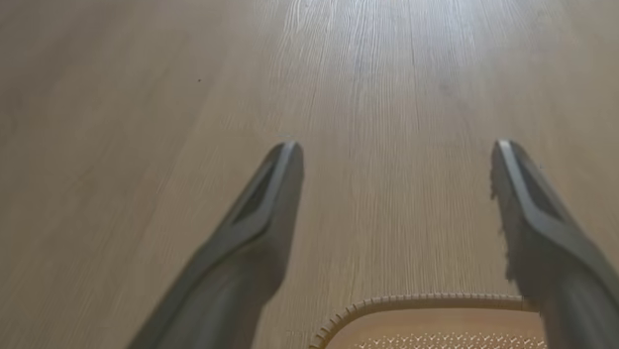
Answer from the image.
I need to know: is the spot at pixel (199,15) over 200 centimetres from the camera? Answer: no
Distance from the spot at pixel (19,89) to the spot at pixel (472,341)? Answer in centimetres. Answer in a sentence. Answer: Taking depth into account, the spot at pixel (472,341) and the spot at pixel (19,89) are 82.6 centimetres apart.
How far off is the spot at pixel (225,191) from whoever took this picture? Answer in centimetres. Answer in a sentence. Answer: From the lens, the spot at pixel (225,191) is about 72.1 centimetres away.
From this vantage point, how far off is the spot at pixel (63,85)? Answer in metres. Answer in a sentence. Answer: The spot at pixel (63,85) is at a depth of 0.901 metres.
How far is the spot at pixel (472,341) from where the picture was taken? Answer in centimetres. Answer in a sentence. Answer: The spot at pixel (472,341) has a depth from the camera of 45.6 centimetres.
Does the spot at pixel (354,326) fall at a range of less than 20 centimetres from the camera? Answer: no
